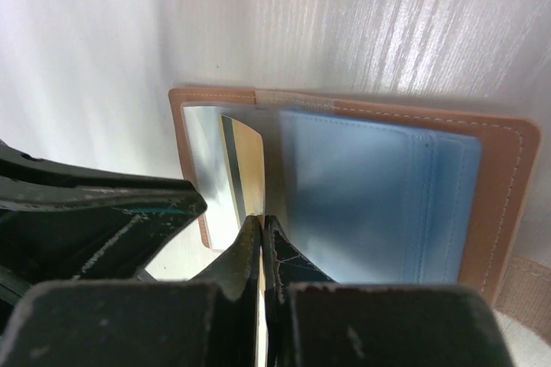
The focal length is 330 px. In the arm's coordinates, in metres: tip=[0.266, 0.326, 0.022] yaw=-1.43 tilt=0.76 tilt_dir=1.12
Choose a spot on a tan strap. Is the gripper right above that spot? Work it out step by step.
Tan strap: at (543, 300)
Where the gripper would land: (278, 210)
Offset right in the image ≈ 0.101 m
Offset up in the image ≈ 0.005 m (measured in the arm's xy plane; from this camera angle, the point appears below the landing spot)
Image right, in the arm's axes = (cos(yaw), sin(yaw)) = (cos(-1.43), sin(-1.43)) = (0.140, -0.990)
Image up, in the arm's axes = (-sin(yaw), cos(yaw)) = (0.990, 0.140)
Move = offset right · image right + offset up · image up = 0.101 · (0.140, -0.990) + 0.005 · (0.990, 0.140) = (0.019, -0.099) m
New position = tip + move = (0.266, 0.326) + (0.019, -0.099) = (0.285, 0.227) m
Distance to move = √(0.019² + (-0.099)²) = 0.101 m
Lined up (within 0.02 m)? 0.101 ≥ 0.02, so no
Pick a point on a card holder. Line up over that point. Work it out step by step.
Card holder: at (381, 177)
Where the gripper would land: (278, 210)
Offset right in the image ≈ 0.045 m
Offset up in the image ≈ 0.032 m
Image right, in the arm's axes = (cos(yaw), sin(yaw)) = (cos(-1.43), sin(-1.43)) = (0.140, -0.990)
Image up, in the arm's axes = (-sin(yaw), cos(yaw)) = (0.990, 0.140)
Move = offset right · image right + offset up · image up = 0.045 · (0.140, -0.990) + 0.032 · (0.990, 0.140) = (0.038, -0.040) m
New position = tip + move = (0.266, 0.326) + (0.038, -0.040) = (0.304, 0.286) m
Distance to move = √(0.038² + (-0.040)²) = 0.055 m
Lined up to begin with (within 0.02 m)? 0.055 ≥ 0.02, so no
